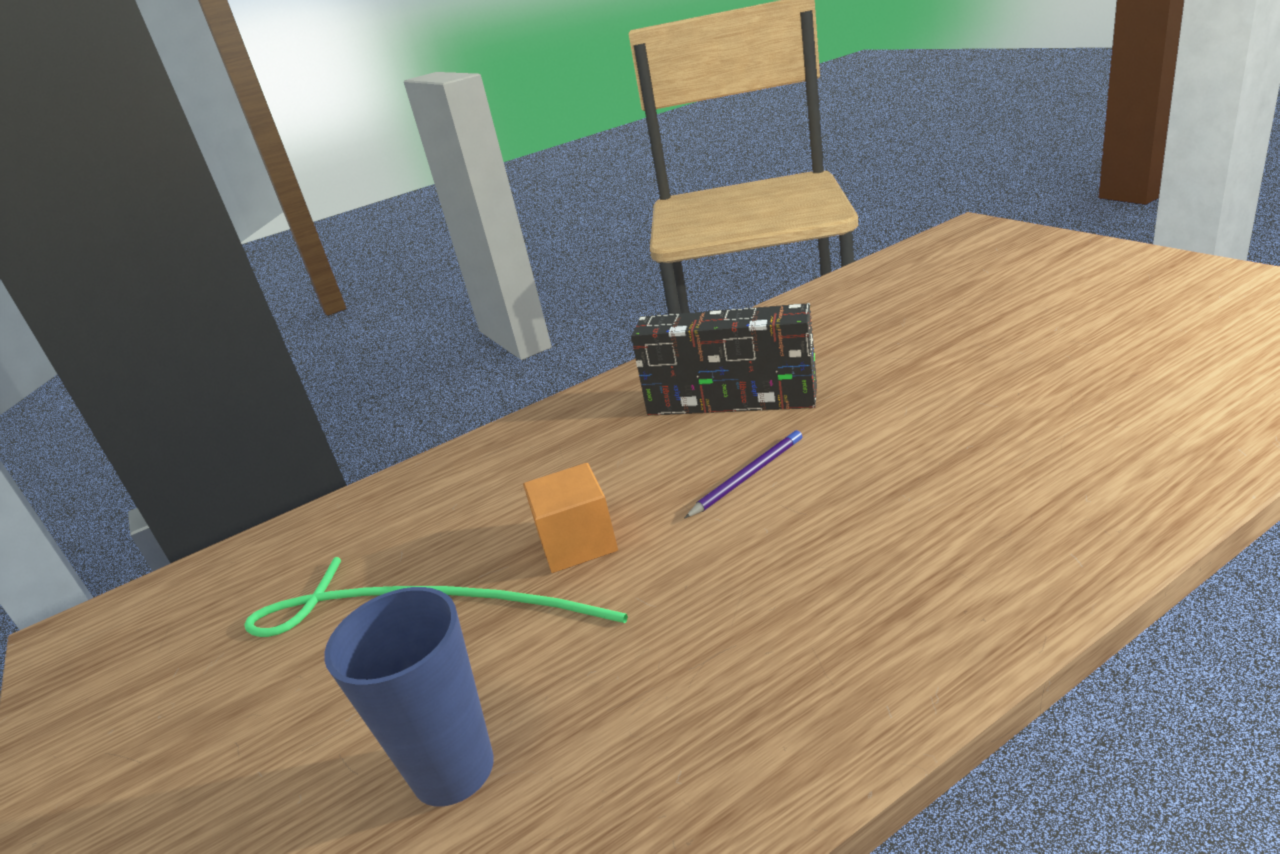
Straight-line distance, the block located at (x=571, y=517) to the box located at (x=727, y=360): 23 centimeters.
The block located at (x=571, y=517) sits 62 centimeters from the camera.
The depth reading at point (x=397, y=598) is 47 centimeters.
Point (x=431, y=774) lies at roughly 46 centimeters from the camera.
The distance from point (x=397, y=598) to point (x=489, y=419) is 181 centimeters.
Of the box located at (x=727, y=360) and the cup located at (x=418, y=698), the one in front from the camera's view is the cup.
